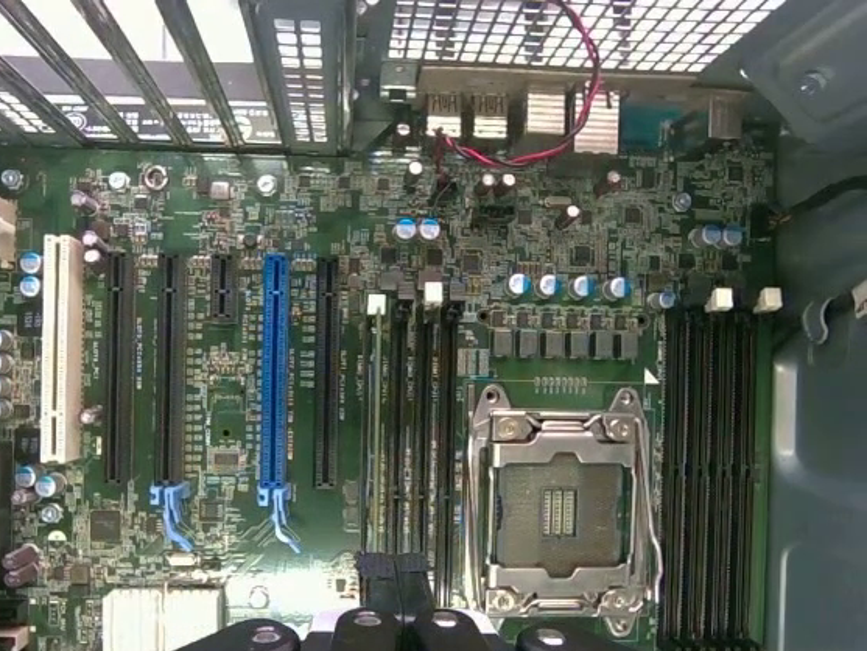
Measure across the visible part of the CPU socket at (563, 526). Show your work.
Real size ≈ 8.2 cm
Opposite edges: (561, 614), (566, 412)
Size in pixels = √((566 - 561)² + (614 - 412)²) = 202 px
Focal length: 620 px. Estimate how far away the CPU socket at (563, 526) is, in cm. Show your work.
Distance = focal length · real size / size in pixels = 620 · 8.2 / 202 = 25.2 cm
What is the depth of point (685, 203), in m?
0.253
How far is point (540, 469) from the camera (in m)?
0.249
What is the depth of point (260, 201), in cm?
24.6
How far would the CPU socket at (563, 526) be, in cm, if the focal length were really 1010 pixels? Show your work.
Distance = focal length · real size / size in pixels = 1010 · 8.2 / 202 = 41.0 cm
